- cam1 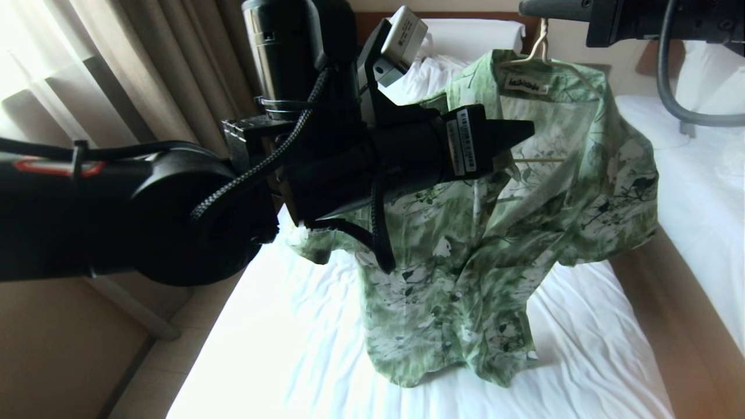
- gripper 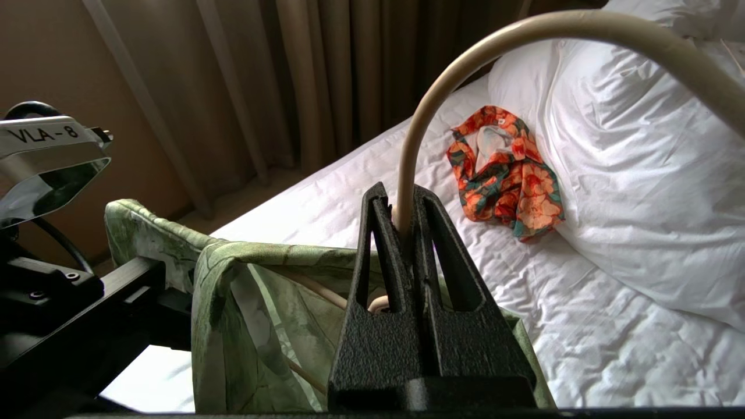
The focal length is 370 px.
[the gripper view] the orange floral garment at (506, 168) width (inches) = 9.3
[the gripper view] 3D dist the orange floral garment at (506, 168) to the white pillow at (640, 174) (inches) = 11.0
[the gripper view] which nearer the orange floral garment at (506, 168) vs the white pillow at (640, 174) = white pillow
